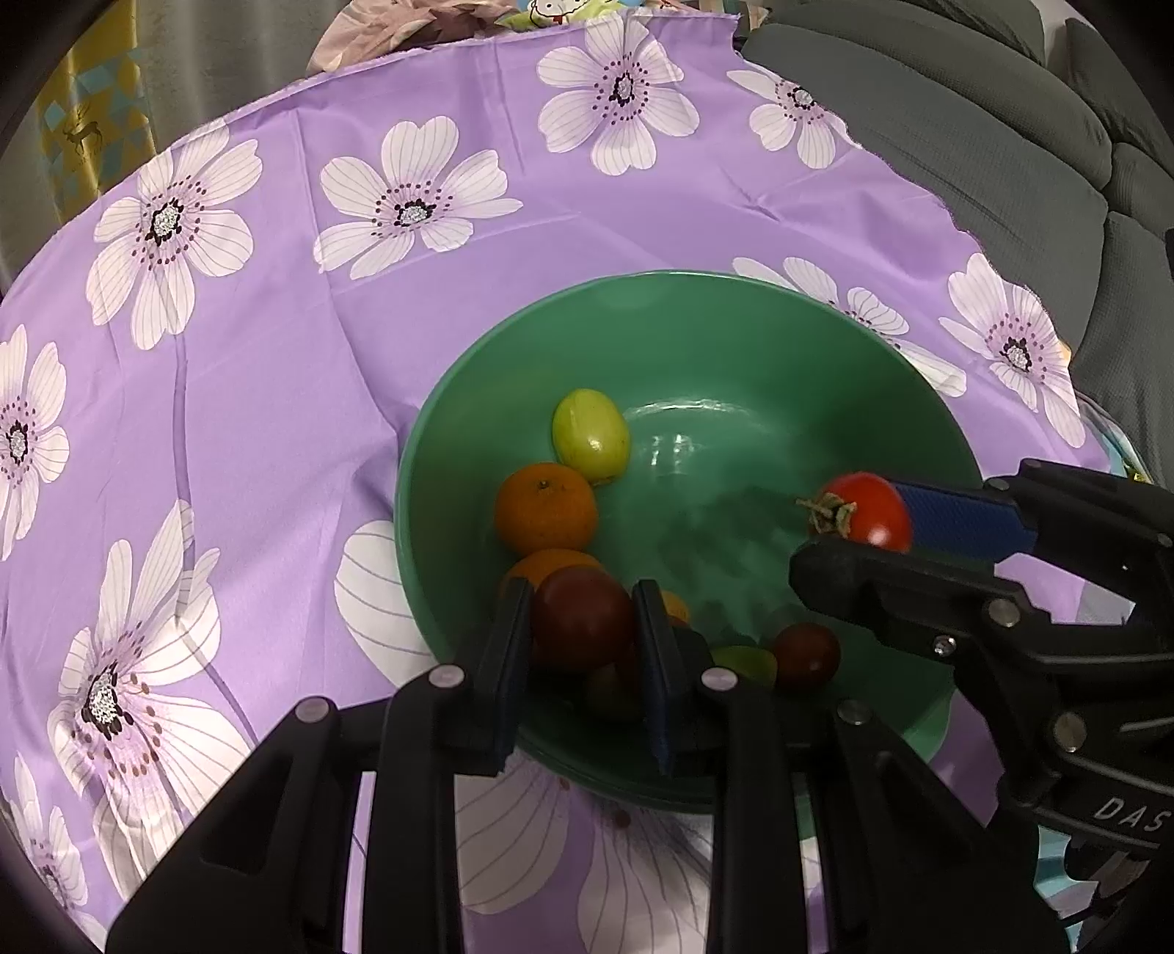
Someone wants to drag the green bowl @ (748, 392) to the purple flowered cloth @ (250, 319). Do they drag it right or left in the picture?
left
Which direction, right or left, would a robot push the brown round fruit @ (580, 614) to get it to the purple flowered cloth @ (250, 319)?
left
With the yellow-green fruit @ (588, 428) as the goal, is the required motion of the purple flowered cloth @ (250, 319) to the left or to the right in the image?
right
